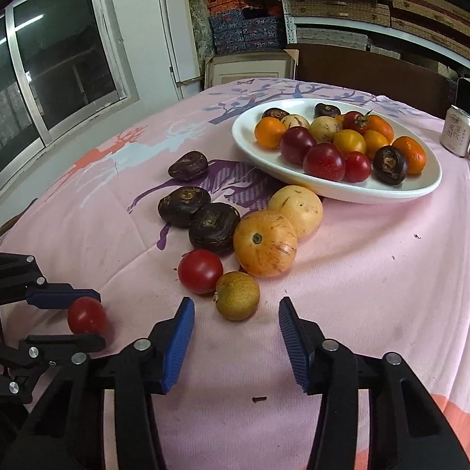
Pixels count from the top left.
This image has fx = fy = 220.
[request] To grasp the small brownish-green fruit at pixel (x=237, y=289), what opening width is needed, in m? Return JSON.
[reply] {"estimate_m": 0.027}
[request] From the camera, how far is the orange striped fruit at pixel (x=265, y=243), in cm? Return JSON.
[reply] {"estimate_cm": 13.2}
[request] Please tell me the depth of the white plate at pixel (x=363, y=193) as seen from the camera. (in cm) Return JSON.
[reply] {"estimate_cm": 14.1}
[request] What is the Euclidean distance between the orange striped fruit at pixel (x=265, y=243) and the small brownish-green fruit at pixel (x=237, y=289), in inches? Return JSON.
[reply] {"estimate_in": 1.3}
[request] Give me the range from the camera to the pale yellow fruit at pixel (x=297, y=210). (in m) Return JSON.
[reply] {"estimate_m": 0.148}
